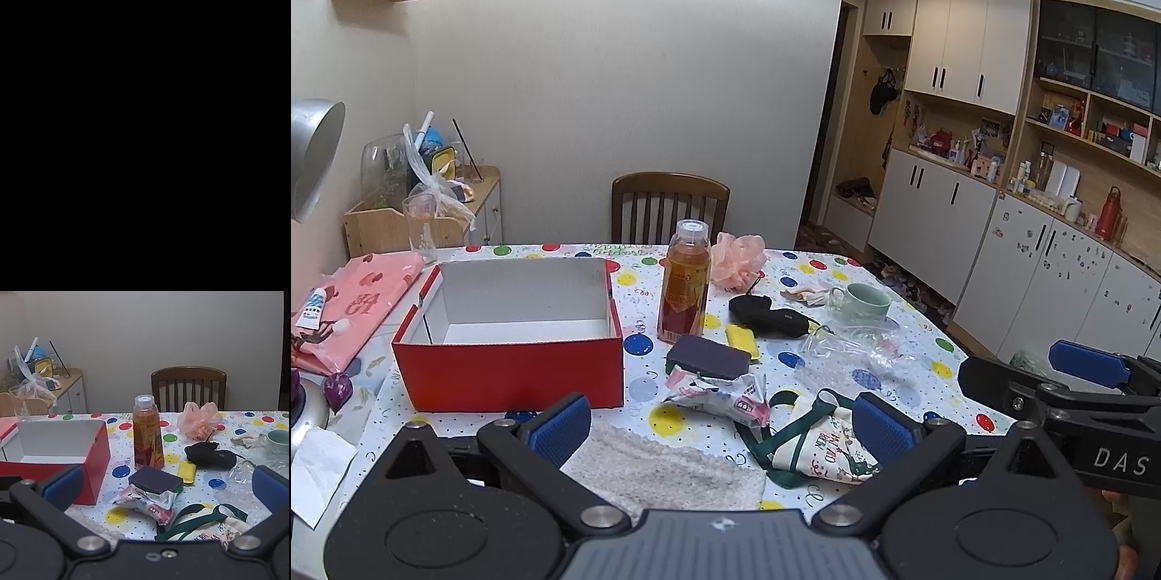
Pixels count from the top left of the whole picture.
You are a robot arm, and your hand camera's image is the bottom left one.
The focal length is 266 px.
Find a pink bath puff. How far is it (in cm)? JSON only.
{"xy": [198, 424], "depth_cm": 75.0}
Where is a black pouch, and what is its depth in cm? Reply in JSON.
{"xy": [211, 456], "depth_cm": 62.0}
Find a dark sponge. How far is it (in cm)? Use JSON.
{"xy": [155, 479], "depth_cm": 54.7}
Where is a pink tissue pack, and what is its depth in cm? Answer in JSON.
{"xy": [148, 502], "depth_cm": 44.1}
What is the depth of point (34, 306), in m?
1.390
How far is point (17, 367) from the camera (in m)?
1.103
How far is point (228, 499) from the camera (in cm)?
51.7
